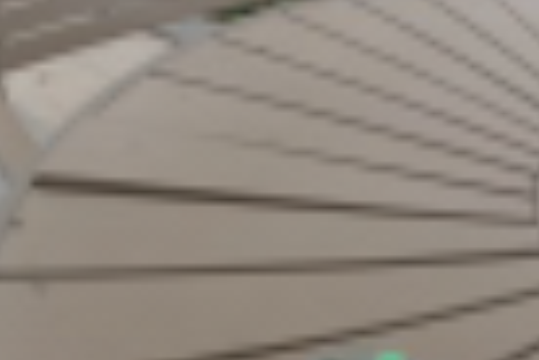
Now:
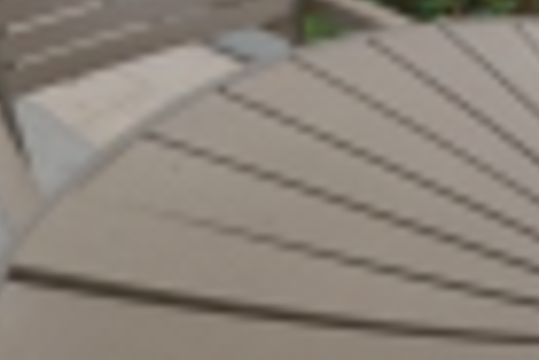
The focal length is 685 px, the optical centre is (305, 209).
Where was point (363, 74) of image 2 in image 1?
[345, 22]
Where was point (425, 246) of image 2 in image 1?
[416, 152]
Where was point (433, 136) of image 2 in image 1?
[415, 70]
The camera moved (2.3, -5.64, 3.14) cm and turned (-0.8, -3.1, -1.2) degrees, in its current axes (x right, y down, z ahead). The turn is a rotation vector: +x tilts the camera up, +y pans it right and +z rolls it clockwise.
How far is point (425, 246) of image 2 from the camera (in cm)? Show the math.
Match in image 1: (416, 152)
Lens distortion: small
With the camera's turn undone = (416, 152) rotated by (0.8, 3.1, 1.2) degrees = (456, 144)
Parallax in y = 144 - 246 = -102 px
Pixels from centre = 144 - 209 = -65 px
Depth = (focal length * move down - pixels from centre * move ahead) / parallax = (685 * (-5.64) - (-65) * 3.14) / (-102) = (-3863.4 - (-204.1)) / (-102) = -3659.3 / (-102) = 35.9 cm
